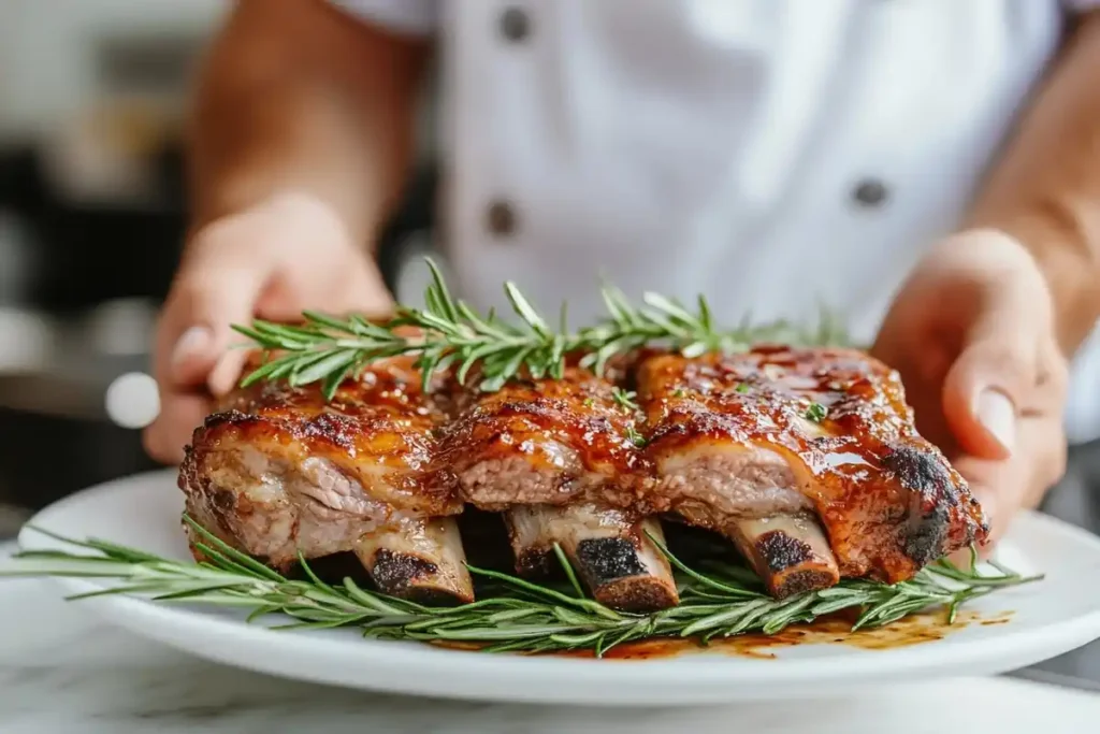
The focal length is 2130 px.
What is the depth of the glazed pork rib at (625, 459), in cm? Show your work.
Endpoints: (183, 500), (961, 480)
Physical span ≈ 26.2 cm
Span in pixels = √((961 - 183)² + (500 - 480)²) = 778 px
Depth = focal length · physical span / span in pixels = 2130 · 26.2 / 778 = 71.7 cm
